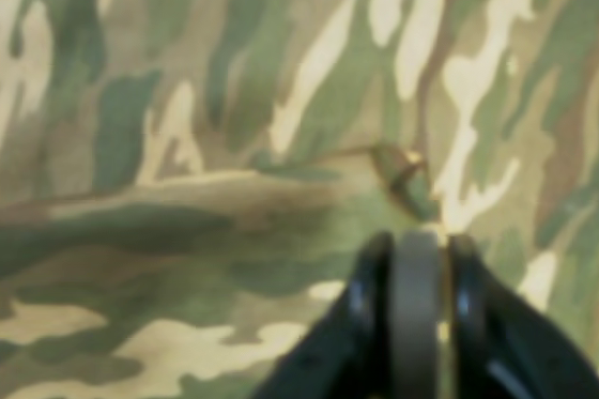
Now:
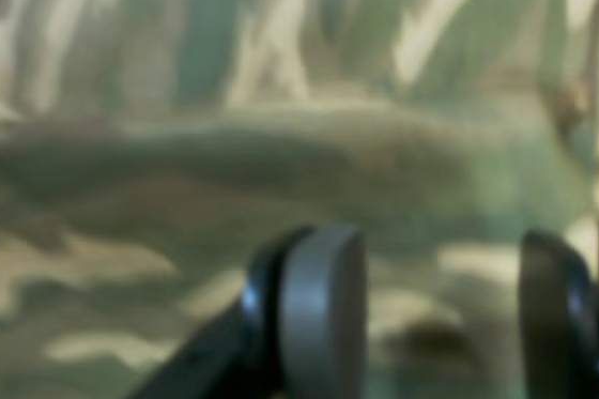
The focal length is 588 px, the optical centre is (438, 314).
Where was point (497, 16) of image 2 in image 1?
[344, 98]
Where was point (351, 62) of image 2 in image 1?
[235, 142]
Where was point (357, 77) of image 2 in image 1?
[242, 153]
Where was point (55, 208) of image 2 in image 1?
[1, 281]
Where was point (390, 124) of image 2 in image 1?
[268, 190]
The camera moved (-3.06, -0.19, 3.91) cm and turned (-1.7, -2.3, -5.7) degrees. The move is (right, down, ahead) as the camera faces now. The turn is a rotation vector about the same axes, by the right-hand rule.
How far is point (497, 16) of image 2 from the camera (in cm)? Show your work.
Same point in image 1: (344, 98)
Lens distortion: small
Corrected for the turn = (344, 98) rotated by (1.7, 2.3, 5.7) degrees = (390, 72)
Parallax in x = 390 - 497 = -107 px
Pixels from centre = 390 - 438 = -48 px
Depth = (focal length * move right - pixels from centre * move ahead) / parallax = (588 * (-3.06) - (-48) * 3.91) / (-107) = (-1799.28 - (-187.68)) / (-107) = -1611.6 / (-107) = 15.1 cm
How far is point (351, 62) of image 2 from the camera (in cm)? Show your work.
Same point in image 1: (235, 142)
Lens distortion: small
Corrected for the turn = (235, 142) rotated by (1.7, 2.3, 5.7) degrees = (278, 107)
Parallax in x = 278 - 351 = -73 px
Pixels from centre = 278 - 438 = -160 px
Depth = (focal length * move right - pixels from centre * move ahead) / parallax = (588 * (-3.06) - (-160) * 3.91) / (-73) = (-1799.28 - (-625.6)) / (-73) = -1173.68 / (-73) = 16.1 cm
